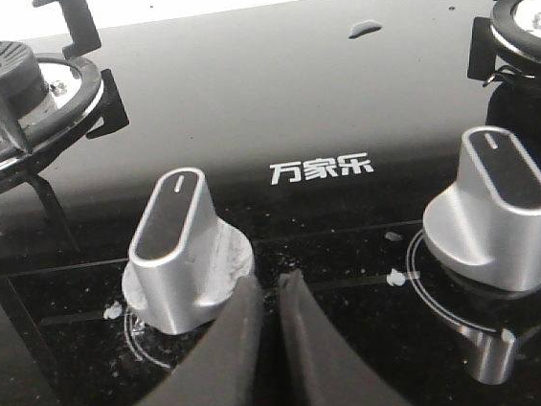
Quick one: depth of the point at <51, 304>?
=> 17.6cm
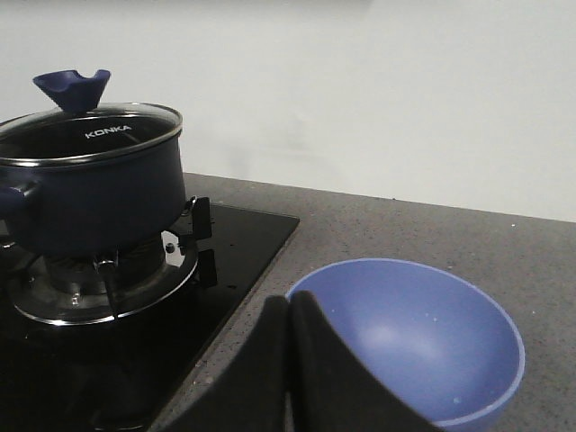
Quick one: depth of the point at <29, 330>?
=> 37.2cm
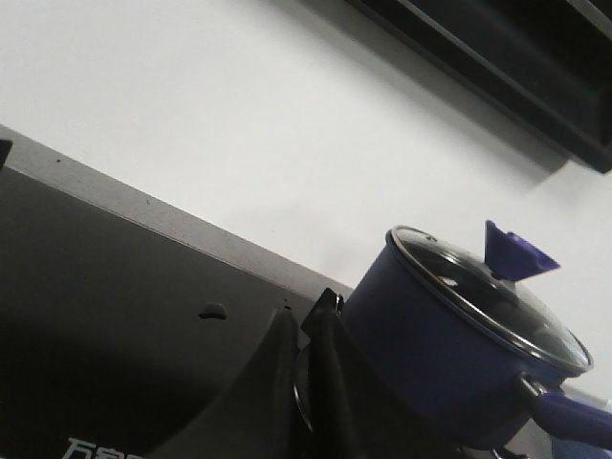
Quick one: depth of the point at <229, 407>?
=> 7.0cm
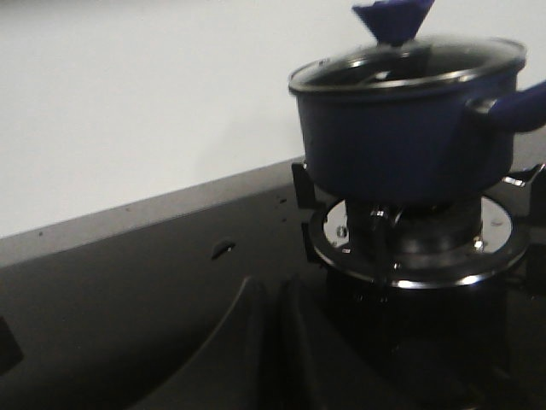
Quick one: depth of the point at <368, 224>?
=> 32.9cm
